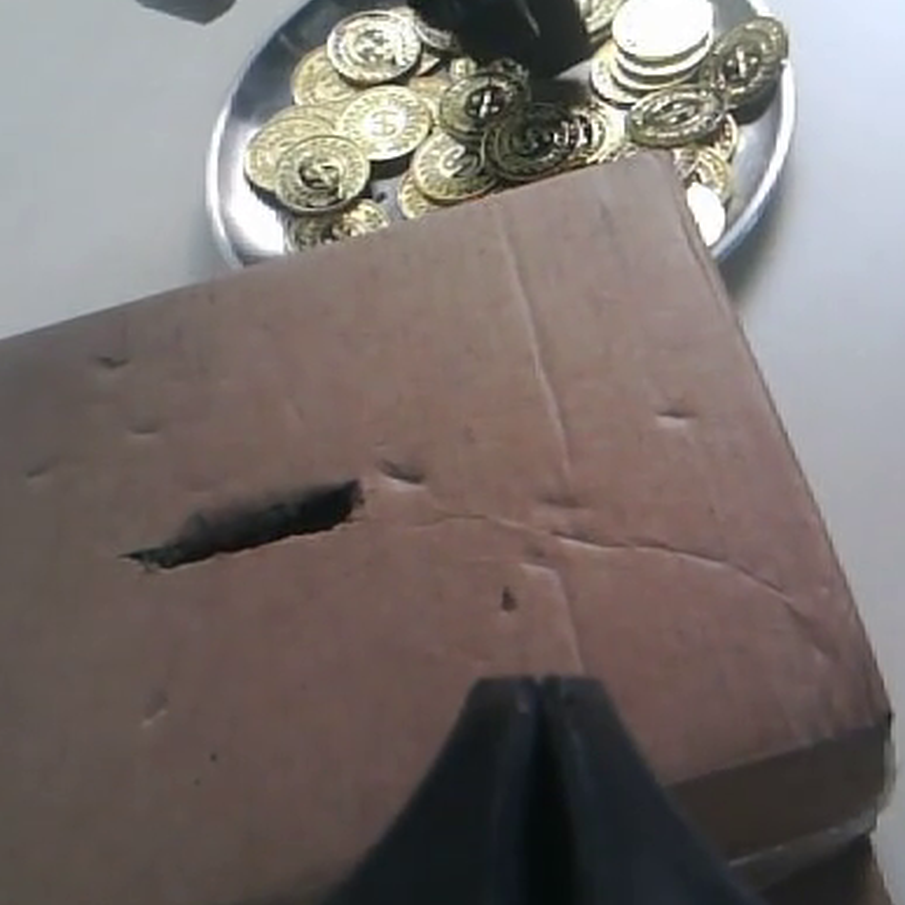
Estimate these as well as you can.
<question>i wonder if the coin near (372,45) is wider than 0.67 in</question>
<answer>yep</answer>
<question>How far would I have to move to get from the coin near (372,45) to the box near (171,571) in a straight line? I need it in inches. Number only.</question>
<answer>11.0</answer>
<question>Out of the box near (171,571) and the plate, which is closer in?</question>
<answer>box</answer>
<question>How far back from the lens is the coin near (372,45)? I need it in inches. Number only.</question>
<answer>17.2</answer>
